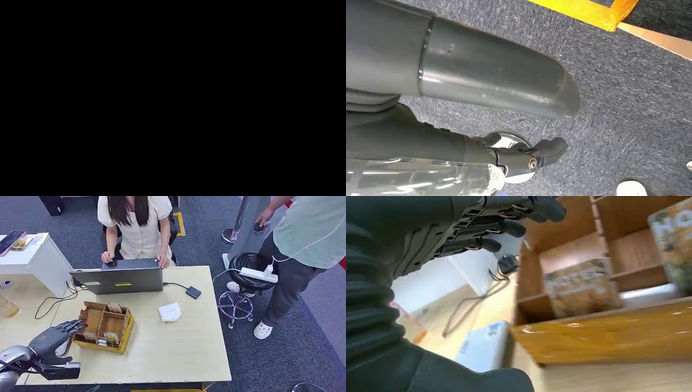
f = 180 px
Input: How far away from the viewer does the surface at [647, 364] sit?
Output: Estimated at 0.172 metres.
